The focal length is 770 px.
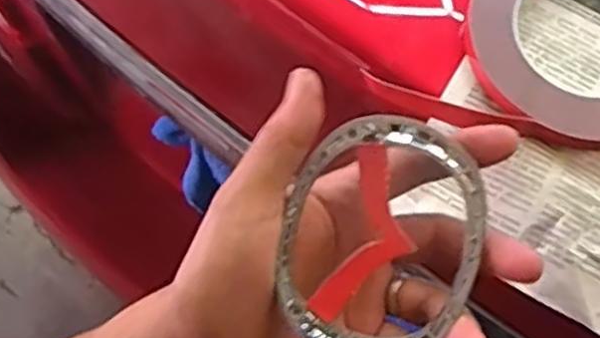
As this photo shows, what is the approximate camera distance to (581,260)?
0.379 meters

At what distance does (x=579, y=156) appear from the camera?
0.395m

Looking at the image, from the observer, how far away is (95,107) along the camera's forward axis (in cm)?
91.8

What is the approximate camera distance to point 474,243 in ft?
1.049

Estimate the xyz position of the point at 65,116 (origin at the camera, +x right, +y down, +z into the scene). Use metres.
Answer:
(-0.288, -0.065, 0.941)

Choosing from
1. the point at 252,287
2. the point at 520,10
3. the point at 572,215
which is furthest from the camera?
the point at 520,10

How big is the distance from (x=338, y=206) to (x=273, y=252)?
42 mm

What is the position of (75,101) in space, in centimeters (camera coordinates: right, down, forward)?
(-27.4, -8.2, 93.2)

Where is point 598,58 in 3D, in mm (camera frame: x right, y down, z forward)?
(162, -60, 418)

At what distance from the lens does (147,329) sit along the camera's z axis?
13.29 inches

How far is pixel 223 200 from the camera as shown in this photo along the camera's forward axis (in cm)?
31.7

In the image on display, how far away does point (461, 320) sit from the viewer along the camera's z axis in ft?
1.023

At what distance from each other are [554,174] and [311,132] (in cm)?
14.2

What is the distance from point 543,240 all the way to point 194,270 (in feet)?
0.591

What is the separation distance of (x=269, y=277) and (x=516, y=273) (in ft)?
0.333

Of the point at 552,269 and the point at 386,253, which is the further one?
the point at 552,269

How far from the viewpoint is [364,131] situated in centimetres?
32.7

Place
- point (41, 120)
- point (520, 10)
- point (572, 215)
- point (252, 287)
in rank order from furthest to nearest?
point (41, 120) → point (520, 10) → point (572, 215) → point (252, 287)

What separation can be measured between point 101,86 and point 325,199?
0.609 metres

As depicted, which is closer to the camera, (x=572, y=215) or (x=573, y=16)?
(x=572, y=215)

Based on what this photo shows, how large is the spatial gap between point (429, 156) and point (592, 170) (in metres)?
0.114

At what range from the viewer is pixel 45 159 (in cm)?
97.7
